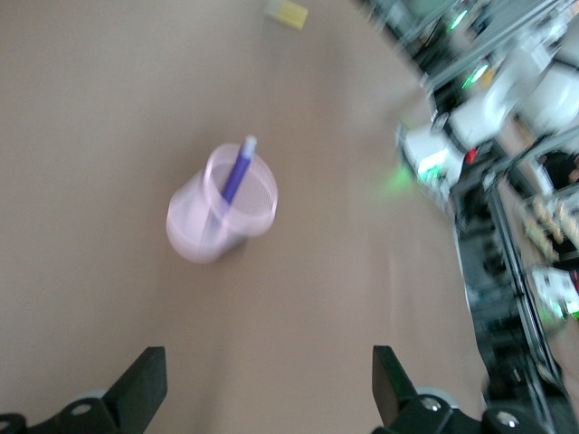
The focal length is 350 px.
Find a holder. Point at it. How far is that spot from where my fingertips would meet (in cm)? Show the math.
Where the fingertips would meet: pixel (270, 353), depth ≈ 16.4 cm
Holder: pixel (213, 231), depth ≈ 36.6 cm
Forward = object depth - fingertip depth = 36.6 - 16.4 = 20.2 cm
Right of the fingertips ≈ -7.2 cm
Down from the fingertips ≈ -5.1 cm
Distance = √(forward² + right² + down²) = √(20.2² + (-7.2)² + (-5.1)²) = 22.0 cm
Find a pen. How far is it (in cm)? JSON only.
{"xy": [238, 169], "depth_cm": 34.7}
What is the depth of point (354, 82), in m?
0.96
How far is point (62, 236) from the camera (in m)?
0.32
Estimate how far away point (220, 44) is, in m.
0.62
